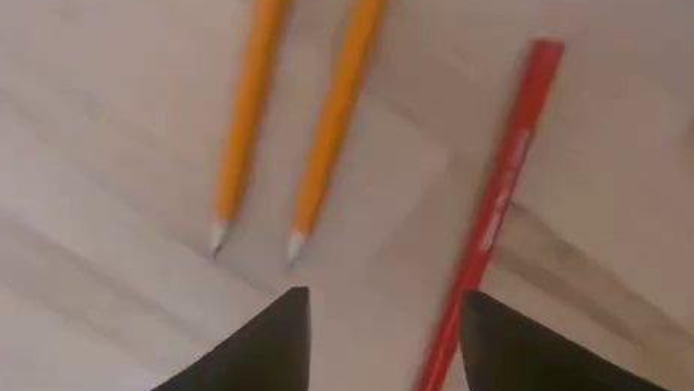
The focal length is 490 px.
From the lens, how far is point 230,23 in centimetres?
12.2

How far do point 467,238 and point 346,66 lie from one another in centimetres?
5.8

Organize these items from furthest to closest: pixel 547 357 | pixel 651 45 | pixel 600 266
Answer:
pixel 600 266
pixel 651 45
pixel 547 357

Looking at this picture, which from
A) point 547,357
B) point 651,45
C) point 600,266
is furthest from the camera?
point 600,266

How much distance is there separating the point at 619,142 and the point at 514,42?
3.9 centimetres

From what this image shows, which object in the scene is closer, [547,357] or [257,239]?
[547,357]

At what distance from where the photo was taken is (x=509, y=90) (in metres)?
0.126

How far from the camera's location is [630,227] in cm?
13.8

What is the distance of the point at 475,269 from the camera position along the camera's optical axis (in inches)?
5.57

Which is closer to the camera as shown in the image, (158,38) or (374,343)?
(158,38)

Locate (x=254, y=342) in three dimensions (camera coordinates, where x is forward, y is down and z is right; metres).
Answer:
(0.072, 0.022, -0.014)

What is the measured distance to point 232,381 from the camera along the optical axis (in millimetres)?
61

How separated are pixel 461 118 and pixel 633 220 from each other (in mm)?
58

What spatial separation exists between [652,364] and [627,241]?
0.047 meters

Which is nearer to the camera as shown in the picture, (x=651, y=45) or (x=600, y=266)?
(x=651, y=45)

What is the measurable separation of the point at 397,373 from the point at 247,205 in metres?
0.073

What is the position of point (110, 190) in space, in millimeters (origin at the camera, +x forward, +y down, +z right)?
(137, -1, -66)

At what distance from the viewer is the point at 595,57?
0.123m

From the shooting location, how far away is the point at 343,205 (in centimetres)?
13.7

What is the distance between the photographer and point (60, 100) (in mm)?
129

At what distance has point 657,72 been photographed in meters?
0.124

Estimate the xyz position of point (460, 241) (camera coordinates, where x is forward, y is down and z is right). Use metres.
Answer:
(0.140, 0.013, 0.032)

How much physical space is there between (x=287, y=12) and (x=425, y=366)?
11.2 centimetres
